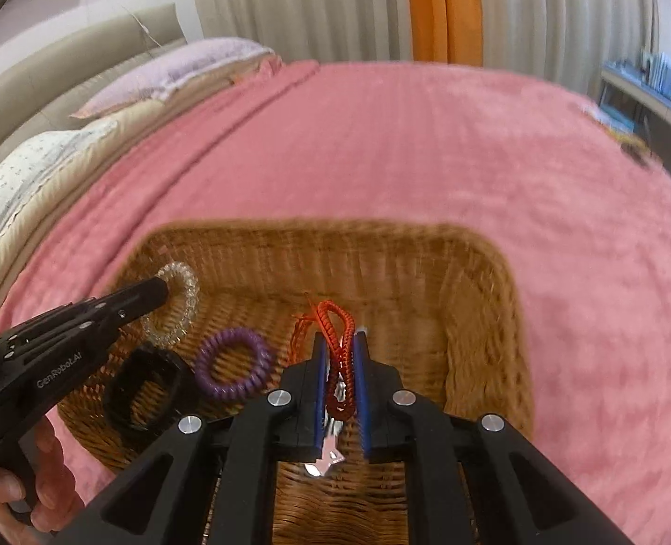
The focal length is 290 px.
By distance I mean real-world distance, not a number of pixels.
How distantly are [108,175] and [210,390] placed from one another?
1.797ft

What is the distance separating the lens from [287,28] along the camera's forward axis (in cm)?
129.8

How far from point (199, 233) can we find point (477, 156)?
34.6cm

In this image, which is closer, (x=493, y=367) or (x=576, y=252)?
(x=493, y=367)

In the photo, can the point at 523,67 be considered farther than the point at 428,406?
Yes

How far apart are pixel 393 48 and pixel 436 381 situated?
1.776m

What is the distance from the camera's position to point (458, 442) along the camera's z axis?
0.198 ft

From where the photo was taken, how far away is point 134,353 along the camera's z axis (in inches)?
5.76

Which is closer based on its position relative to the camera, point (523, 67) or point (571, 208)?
point (571, 208)

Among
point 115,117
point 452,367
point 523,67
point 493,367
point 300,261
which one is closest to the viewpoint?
point 493,367

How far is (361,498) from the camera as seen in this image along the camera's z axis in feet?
0.393

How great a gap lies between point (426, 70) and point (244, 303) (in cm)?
96.8

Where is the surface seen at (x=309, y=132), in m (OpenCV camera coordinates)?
(-0.045, -0.235, 0.443)

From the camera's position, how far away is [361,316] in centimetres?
19.7

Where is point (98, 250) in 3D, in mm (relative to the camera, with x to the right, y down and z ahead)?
(-328, -30, 298)

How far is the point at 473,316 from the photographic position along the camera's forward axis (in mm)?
153

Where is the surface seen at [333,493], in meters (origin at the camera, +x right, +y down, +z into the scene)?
(-0.001, 0.120, 0.123)

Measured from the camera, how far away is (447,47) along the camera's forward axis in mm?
1171

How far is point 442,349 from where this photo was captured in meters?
0.172

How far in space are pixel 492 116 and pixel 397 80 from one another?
355 mm

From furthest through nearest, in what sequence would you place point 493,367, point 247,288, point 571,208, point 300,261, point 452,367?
point 571,208 → point 247,288 → point 300,261 → point 452,367 → point 493,367

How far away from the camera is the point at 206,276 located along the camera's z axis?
0.229m

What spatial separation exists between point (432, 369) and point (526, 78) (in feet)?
3.838
